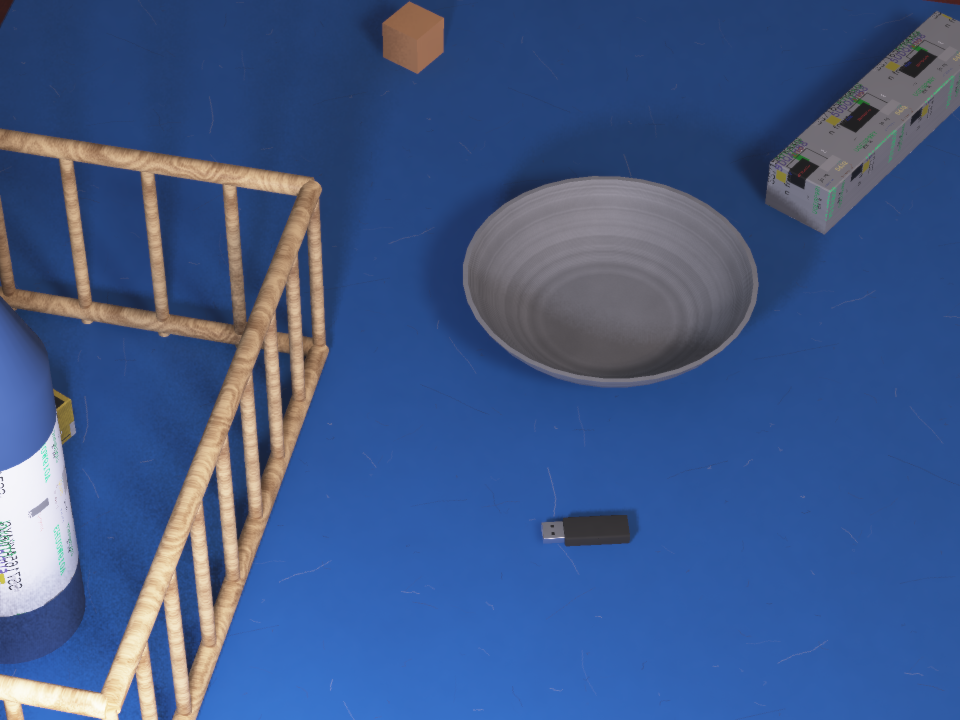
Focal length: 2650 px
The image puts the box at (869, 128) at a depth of 1.65 m.
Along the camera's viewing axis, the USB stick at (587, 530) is 1.46 m out.
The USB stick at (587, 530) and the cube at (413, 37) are 0.41 m apart.
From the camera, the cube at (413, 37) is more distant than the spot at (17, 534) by 0.39 m.
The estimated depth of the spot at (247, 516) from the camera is 1.46 m.
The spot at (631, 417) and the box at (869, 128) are 0.27 m apart.
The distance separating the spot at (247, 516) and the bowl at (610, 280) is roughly 0.28 m.
